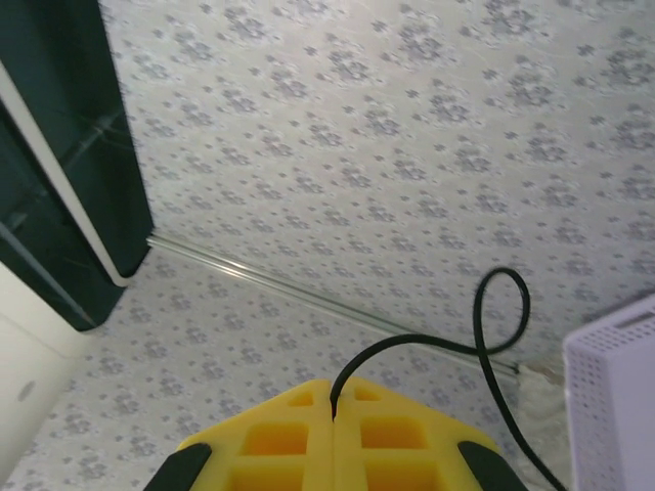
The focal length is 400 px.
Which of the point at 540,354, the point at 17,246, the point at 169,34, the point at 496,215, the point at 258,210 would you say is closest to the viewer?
the point at 169,34

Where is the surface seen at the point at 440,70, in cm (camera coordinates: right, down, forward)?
(12.3, -19.5, 43.9)

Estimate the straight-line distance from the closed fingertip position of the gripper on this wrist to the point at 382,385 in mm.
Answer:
892

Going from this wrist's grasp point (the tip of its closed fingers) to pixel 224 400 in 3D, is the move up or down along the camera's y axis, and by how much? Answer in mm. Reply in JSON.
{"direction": "down", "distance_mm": 290}

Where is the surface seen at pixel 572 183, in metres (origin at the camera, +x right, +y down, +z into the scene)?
(0.314, -0.080, 0.510)

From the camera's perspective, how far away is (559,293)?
711 millimetres

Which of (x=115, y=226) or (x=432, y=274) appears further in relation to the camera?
(x=115, y=226)

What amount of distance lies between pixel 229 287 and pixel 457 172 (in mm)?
613

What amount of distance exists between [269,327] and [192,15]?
0.655 m

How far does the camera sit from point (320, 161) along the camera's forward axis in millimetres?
609

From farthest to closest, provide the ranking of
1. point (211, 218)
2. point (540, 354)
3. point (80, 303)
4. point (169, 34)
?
point (80, 303) → point (540, 354) → point (211, 218) → point (169, 34)

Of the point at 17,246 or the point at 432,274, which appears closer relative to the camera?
the point at 432,274

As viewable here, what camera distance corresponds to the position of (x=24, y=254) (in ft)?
7.892

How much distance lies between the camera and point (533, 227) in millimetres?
596

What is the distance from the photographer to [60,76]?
2254 millimetres

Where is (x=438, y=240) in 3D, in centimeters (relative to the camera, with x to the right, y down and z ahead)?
(18.8, -0.9, 68.6)

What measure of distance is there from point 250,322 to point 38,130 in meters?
1.957

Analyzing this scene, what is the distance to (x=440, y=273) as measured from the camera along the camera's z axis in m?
0.767

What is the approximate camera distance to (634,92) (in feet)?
1.314

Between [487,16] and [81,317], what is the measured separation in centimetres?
332.4

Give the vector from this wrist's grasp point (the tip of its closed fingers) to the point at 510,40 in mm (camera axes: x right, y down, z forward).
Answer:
(179, -240, 300)

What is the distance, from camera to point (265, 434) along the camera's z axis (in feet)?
0.236

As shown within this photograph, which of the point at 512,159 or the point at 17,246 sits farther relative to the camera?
the point at 17,246

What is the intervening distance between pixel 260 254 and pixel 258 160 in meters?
0.301

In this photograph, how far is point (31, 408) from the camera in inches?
94.33

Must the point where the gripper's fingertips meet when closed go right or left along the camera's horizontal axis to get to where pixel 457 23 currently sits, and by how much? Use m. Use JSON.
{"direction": "right", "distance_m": 0.128}

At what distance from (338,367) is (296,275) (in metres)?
0.234
